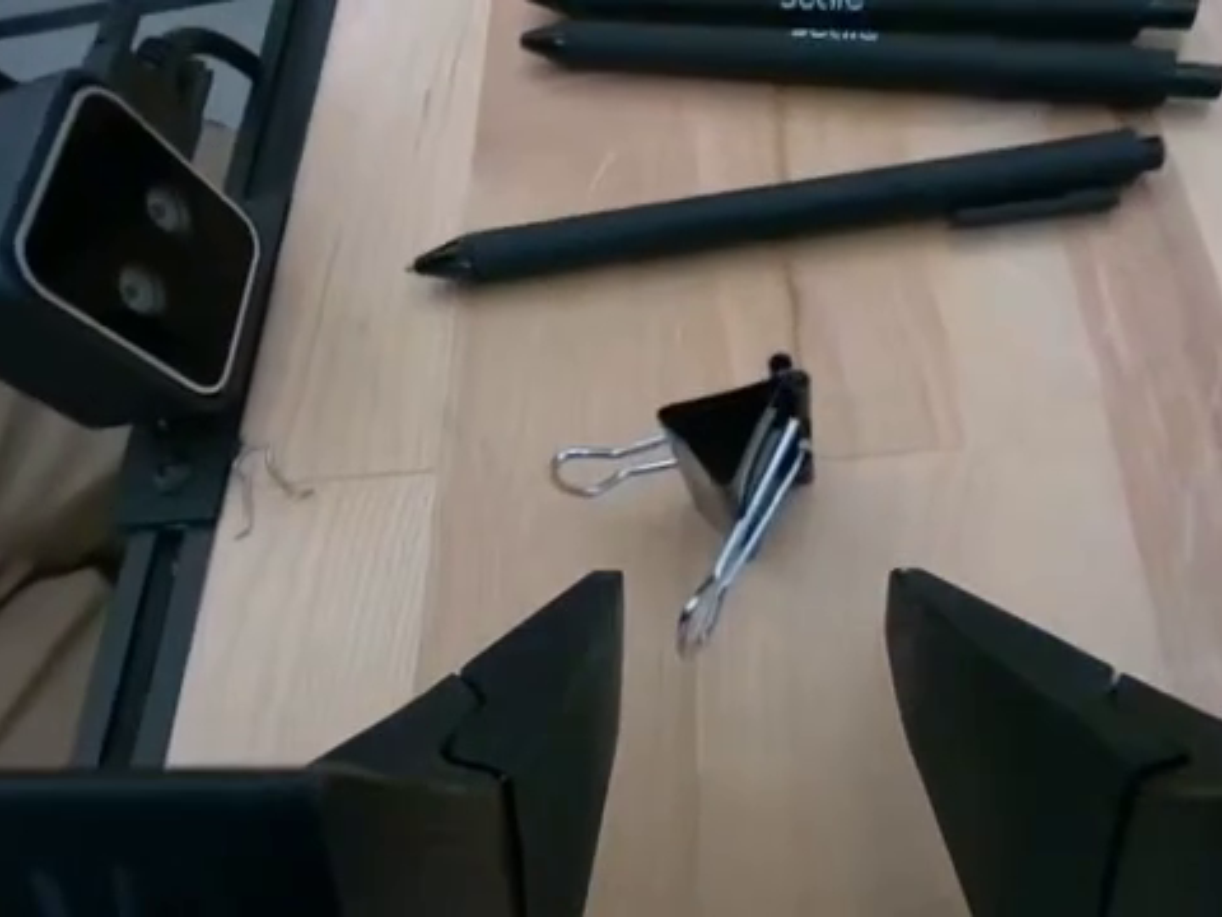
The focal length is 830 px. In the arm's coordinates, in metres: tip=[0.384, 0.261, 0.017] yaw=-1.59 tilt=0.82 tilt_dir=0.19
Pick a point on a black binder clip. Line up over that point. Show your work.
Black binder clip: pixel (734, 436)
Where the gripper would land: (772, 639)
Offset right in the picture ≈ -0.001 m
Offset up in the picture ≈ 0.020 m
Picture right, in the arm's axes = (cos(yaw), sin(yaw)) = (cos(-1.59), sin(-1.59)) = (-0.019, -1.000)
Picture up, in the arm's axes = (-sin(yaw), cos(yaw)) = (1.000, -0.019)
Move = offset right × picture right + offset up × picture up = -0.001 × (-0.019, -1.000) + 0.020 × (1.000, -0.019) = (0.020, 0.001) m
Target = tip + move = (0.384, 0.261) + (0.020, 0.001) = (0.404, 0.262) m
Length of the move = √(0.020² + 0.001²) = 0.02002 m
Already lined up (within 0.02 m)? 0.02002 ≥ 0.02, so no
